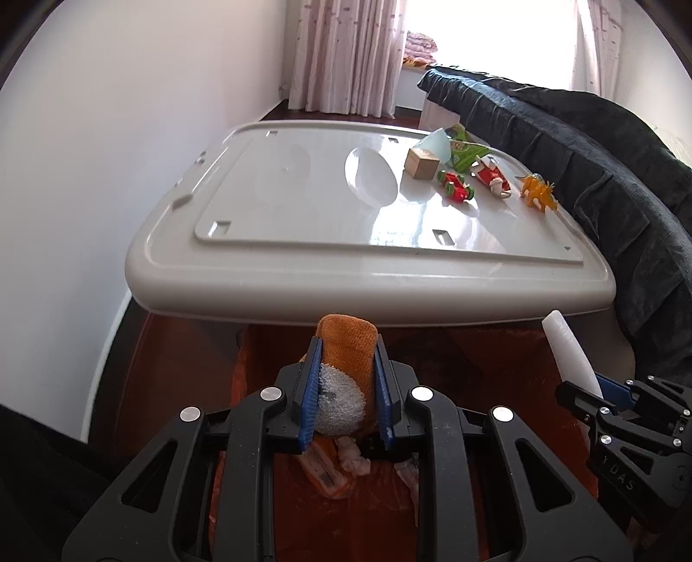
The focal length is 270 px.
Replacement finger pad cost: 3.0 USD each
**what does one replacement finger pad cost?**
One replacement finger pad costs 3.0 USD.

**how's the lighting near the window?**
Very bright, overexposed

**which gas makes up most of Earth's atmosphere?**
Nitrogen

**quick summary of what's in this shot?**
A black gripper holds a fuzzy orange and grey object above a reddish-orange lined container, with a glossy white table holding small toys behind it and a second gripper at the right.

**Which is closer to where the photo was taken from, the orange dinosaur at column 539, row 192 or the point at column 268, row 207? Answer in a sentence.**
The point at column 268, row 207 is nearer.

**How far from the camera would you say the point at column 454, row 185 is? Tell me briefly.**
About 341 mm.

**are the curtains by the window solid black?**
No, they're a pale pinkish fabric with a pattern.

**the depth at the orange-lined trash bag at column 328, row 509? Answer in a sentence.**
The depth is 308 mm.

